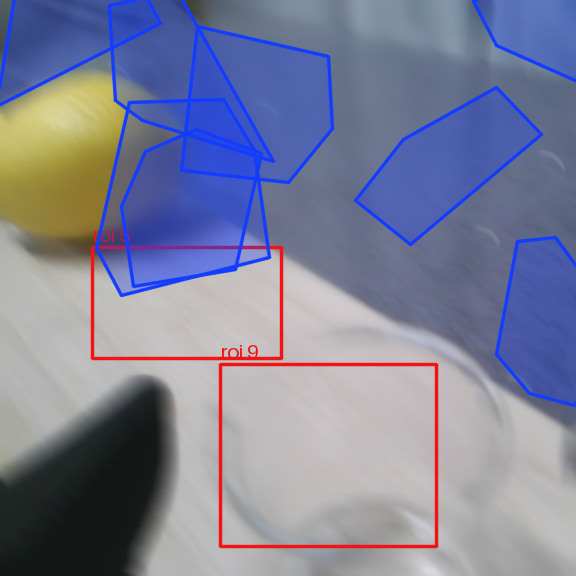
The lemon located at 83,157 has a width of 8 cm.
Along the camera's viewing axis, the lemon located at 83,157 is 24 cm out.
